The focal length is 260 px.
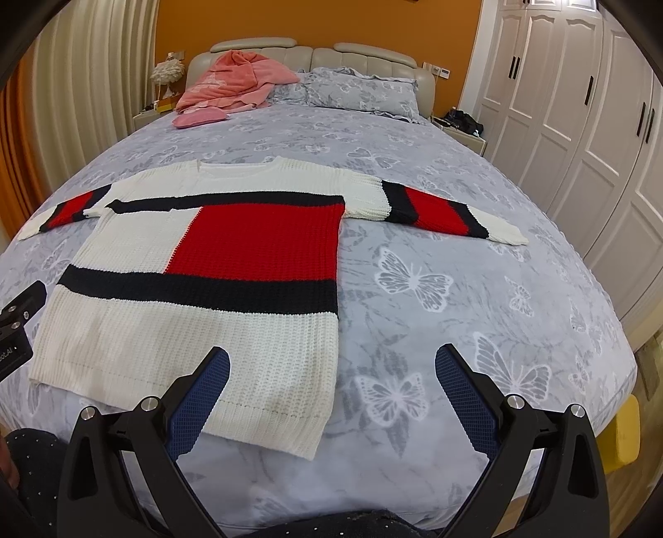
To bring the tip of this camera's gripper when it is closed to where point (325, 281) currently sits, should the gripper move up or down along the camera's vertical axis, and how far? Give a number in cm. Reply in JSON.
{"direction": "up", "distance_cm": 3.4}

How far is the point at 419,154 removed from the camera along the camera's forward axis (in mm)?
758

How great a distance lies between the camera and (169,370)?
0.659 ft

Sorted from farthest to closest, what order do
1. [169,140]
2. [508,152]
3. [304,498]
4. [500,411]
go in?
[508,152]
[169,140]
[304,498]
[500,411]

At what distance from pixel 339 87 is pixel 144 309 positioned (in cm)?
145.8

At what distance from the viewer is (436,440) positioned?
18.5cm

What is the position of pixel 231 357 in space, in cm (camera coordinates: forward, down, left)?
(21.5, 7.3, 9.3)

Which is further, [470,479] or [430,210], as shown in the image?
[430,210]

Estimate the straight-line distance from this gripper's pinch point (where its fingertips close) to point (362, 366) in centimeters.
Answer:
12.0

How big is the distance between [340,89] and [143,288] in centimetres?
142.1

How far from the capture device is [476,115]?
1722 millimetres

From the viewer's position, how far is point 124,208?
0.36 meters

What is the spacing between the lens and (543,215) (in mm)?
633

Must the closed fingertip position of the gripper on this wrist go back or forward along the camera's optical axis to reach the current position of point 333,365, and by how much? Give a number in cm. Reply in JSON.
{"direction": "forward", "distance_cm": 8.9}

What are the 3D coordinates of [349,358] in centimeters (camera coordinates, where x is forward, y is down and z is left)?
(24.0, 7.7, -1.6)

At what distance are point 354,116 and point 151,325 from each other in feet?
4.14

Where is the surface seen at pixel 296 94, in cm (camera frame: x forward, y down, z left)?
(115.6, -102.5, 20.2)

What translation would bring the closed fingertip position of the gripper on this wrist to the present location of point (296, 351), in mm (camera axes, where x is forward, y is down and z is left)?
(101, 31, 34)

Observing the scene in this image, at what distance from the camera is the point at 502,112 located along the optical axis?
1.37 metres

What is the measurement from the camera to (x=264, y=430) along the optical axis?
18.0 centimetres

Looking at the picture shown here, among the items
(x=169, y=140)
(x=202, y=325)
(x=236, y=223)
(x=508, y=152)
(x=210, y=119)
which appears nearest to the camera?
(x=202, y=325)

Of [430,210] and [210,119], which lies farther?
[210,119]

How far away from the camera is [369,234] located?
385mm

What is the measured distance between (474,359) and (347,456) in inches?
7.01

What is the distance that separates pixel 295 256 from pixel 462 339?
0.23m

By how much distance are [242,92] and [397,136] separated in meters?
0.88

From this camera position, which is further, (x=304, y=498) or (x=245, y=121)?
(x=245, y=121)
